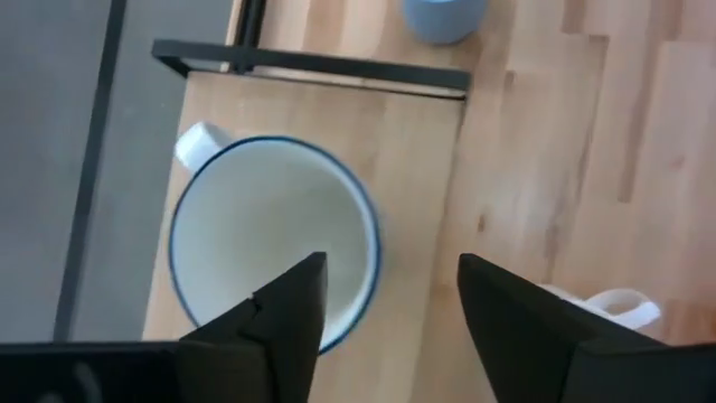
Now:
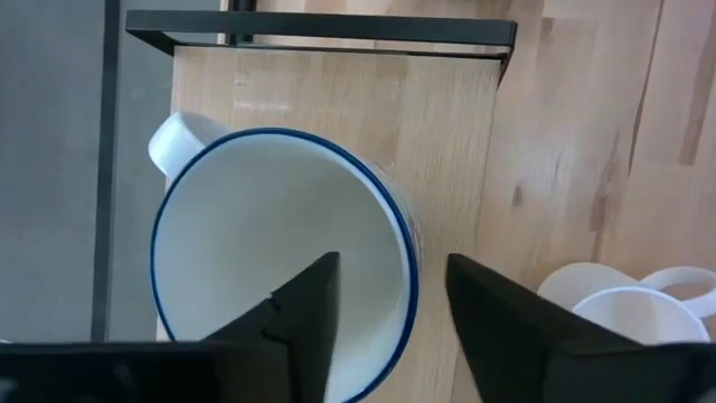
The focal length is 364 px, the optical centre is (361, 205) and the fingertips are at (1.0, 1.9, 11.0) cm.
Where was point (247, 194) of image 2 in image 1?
[251, 190]
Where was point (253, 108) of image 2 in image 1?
[253, 128]
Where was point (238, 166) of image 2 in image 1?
[248, 168]
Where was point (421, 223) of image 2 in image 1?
[390, 235]
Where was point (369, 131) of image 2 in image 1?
[352, 154]
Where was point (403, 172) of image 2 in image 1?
[379, 190]
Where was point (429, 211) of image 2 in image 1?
[397, 224]
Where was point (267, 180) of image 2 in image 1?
[269, 180]
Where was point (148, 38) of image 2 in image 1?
[169, 63]
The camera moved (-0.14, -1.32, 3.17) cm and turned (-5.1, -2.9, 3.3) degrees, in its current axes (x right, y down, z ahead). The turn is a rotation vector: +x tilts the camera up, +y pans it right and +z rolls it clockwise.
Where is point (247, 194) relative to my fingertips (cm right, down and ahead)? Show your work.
In image 1: (251, 190)
Lens distortion: small
With the camera's turn undone = (251, 190) rotated by (5.1, 2.9, -3.3) degrees = (269, 164)
Parallax in y = 164 − 194 = -30 px
Pixels from centre = 164 − 205 = -41 px
Depth = (focal length × move down − pixels from centre × move ahead) ÷ parallax = (364 × (-1.32) − (-41) × 3.17) ÷ (-30) = (-480.48 − (-129.97)) ÷ (-30) = -350.51 ÷ (-30) = 11.7 cm
Right of the camera = (x − centre x) × depth ÷ focal length = (247 − 361) × 11.7 ÷ 364 = -3.7 cm
Down from the camera = (y − centre y) × depth ÷ focal length = (194 − 205) × 11.7 ÷ 364 = -0.4 cm
Offset = (right, down, depth) − fingertips = (-3.7, -0.4, 11.7) − (1.0, 1.9, 11.0) = (-4.7, -2.3, 0.7) cm
Between the fingers? no
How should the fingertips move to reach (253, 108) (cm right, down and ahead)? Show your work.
In image 1: (253, 128)
Lens distortion: small, but the parallax is too slight for a reliable depth
Estimated depth ≈ 21.5 cm
Right of the camera = (x − centre x) × depth ÷ focal length = (253 − 361) × 21.5 ÷ 364 = -6.4 cm
Down from the camera = (y − centre y) × depth ÷ focal length = (108 − 205) × 21.5 ÷ 364 = -5.7 cm
Offset = (right, down, depth) − fingertips = (-6.4, -5.7, 21.5) − (1.0, 1.9, 11.0) = (-7.4, -7.6, 10.5) cm
Between the fingers? no
